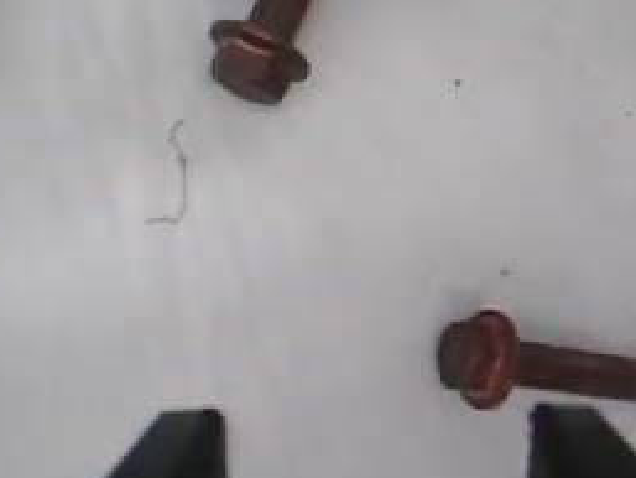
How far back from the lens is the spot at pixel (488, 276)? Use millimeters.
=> About 260 millimeters
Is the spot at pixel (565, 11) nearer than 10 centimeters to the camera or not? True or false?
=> False
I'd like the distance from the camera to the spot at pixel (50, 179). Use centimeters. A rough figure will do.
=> About 23 centimeters
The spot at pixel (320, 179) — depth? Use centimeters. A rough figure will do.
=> About 25 centimeters
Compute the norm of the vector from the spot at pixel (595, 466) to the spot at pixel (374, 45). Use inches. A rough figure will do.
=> About 6 inches
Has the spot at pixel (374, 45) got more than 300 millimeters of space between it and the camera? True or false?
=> False
